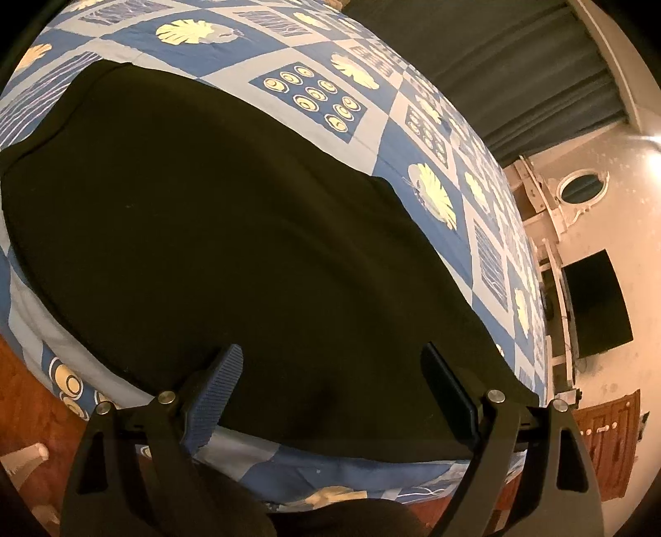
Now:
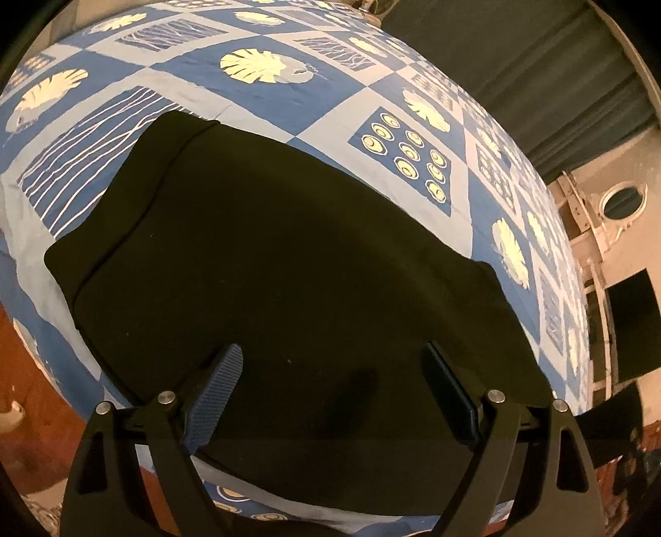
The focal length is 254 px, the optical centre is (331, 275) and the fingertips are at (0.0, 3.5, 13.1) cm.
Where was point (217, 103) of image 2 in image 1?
[143, 59]
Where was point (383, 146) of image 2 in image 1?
[286, 87]
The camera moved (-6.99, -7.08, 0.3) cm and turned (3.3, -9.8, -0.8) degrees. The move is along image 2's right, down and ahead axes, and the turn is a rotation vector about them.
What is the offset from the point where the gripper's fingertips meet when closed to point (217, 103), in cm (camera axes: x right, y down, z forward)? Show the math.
Match in image 1: (143, 59)
Lens distortion: too large to triangulate
Estimated depth ≈ 18.3 cm
Right of the camera ≈ -10.9 cm
Down from the camera ≈ -16.6 cm
Offset = (right, down, depth) − fingertips = (-10.9, -16.6, 18.3) − (0.0, 3.5, 13.1) = (-10.9, -20.1, 5.2) cm
Between the fingers? no
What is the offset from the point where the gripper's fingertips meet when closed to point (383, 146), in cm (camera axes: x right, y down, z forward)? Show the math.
Match in image 1: (286, 87)
Lens distortion: too large to triangulate
Estimated depth ≈ 26.7 cm
Right of the camera ≈ 6.2 cm
Down from the camera ≈ -15.3 cm
Offset = (right, down, depth) − fingertips = (6.2, -15.3, 26.7) − (0.0, 3.5, 13.1) = (6.2, -18.8, 13.6) cm
Between the fingers? no
